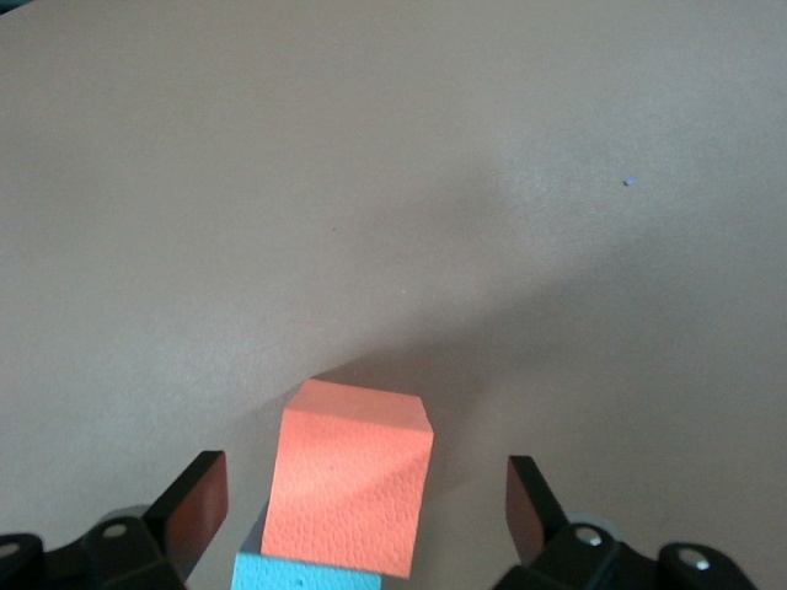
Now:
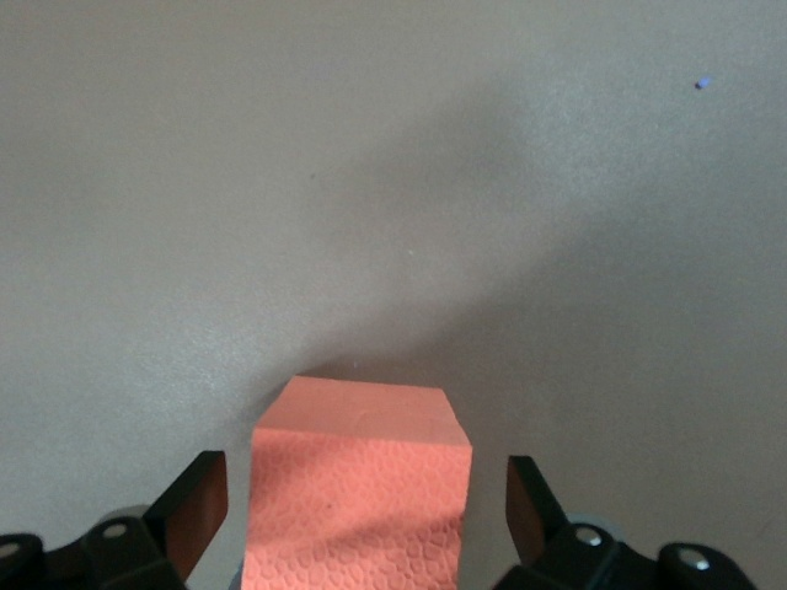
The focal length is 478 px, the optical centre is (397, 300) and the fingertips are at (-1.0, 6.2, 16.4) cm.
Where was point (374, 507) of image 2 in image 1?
[361, 471]
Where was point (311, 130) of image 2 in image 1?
[334, 194]
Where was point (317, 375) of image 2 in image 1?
[326, 379]
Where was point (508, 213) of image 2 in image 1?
[479, 267]
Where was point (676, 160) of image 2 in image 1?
[607, 236]
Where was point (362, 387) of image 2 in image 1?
[359, 390]
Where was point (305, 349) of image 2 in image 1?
[318, 359]
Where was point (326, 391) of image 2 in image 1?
[332, 390]
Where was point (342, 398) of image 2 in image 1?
[344, 396]
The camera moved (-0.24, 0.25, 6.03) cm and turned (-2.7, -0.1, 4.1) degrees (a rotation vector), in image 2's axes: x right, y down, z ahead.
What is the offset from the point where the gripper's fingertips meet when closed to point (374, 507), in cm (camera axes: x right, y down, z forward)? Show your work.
Same point in image 1: (361, 471)
Lens distortion: small
Without the rotation = (361, 471) rotated by (2.7, 0.1, -4.1) degrees = (374, 448)
Shift in y = 448 − 507 = -59 px
Pixels from centre = 448 − 300 = 148 px
Depth = (focal length × move down − pixels from centre × move ahead) ÷ shift = (478 × 0.25 − 148 × 6.03) ÷ (-59) = (119.5 − 892.44) ÷ (-59) = -772.94 ÷ (-59) = 13.1 cm
Right of the camera = (x − centre x) × depth ÷ focal length = (374 − 397) × 13.1 ÷ 478 = -0.6 cm
Down from the camera = (y − centre y) × depth ÷ focal length = (507 − 300) × 13.1 ÷ 478 = 5.7 cm
Offset = (right, down, depth) − fingertips = (-0.6, 5.7, 13.1) − (-1.0, 6.2, 16.4) = (0.4, -0.5, -3.3) cm
Would closing now pinch that exact spot? maybe
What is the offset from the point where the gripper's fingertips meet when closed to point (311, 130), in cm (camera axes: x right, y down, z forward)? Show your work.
Same point in image 1: (334, 194)
Lens distortion: small
Without the rotation = (334, 194) rotated by (2.7, 0.1, -4.1) degrees = (326, 175)
Shift in y = 175 − 130 = 45 px
Pixels from centre = 175 − 300 = -125 px
Depth = (focal length × move down − pixels from centre × move ahead) ÷ shift = (478 × 0.25 − (-125) × 6.03) ÷ 45 = (119.5 − (-753.75)) ÷ 45 = 873.25 ÷ 45 = 19.4 cm
Right of the camera = (x − centre x) × depth ÷ focal length = (311 − 397) × 19.4 ÷ 478 = -3.5 cm
Down from the camera = (y − centre y) × depth ÷ focal length = (130 − 300) × 19.4 ÷ 478 = -6.9 cm
Offset = (right, down, depth) − fingertips = (-3.5, -6.9, 19.4) − (-1.0, 6.2, 16.4) = (-2.5, -13.1, 3.0) cm
Would closing now pinch that exact spot? no
